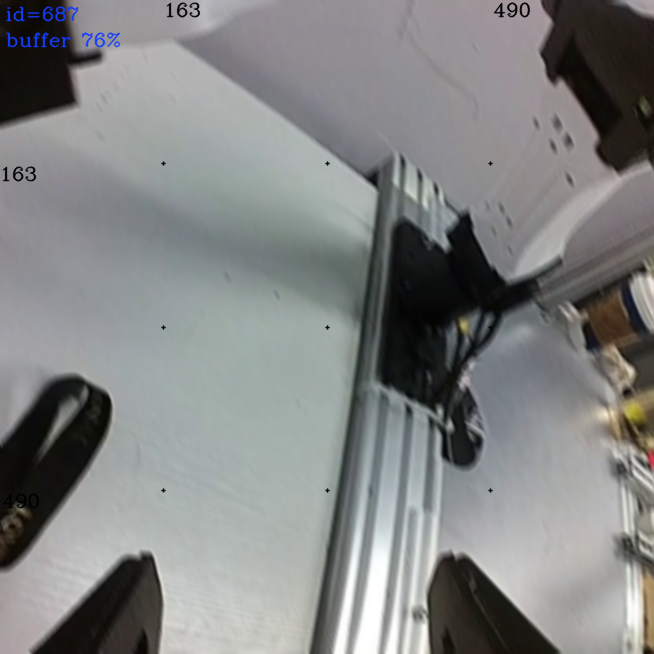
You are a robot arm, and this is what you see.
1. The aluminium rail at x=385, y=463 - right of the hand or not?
Yep
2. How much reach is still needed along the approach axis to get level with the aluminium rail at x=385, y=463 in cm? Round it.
Something like 25 centimeters.
